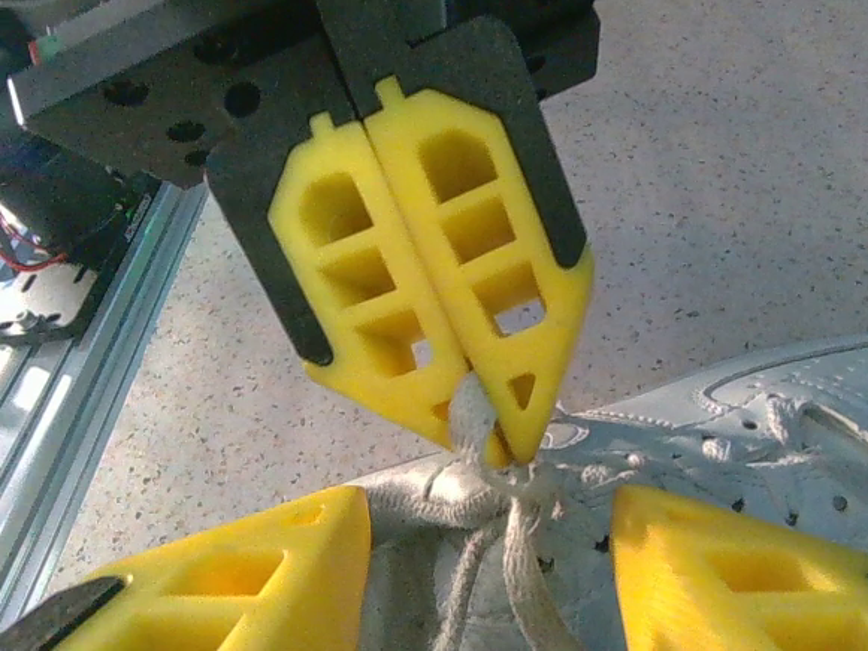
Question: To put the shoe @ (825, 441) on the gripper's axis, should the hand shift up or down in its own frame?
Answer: Down.

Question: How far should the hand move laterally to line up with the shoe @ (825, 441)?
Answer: 0.091 m to the right.

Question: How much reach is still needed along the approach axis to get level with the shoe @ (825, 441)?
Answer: Approx. 0.055 m.

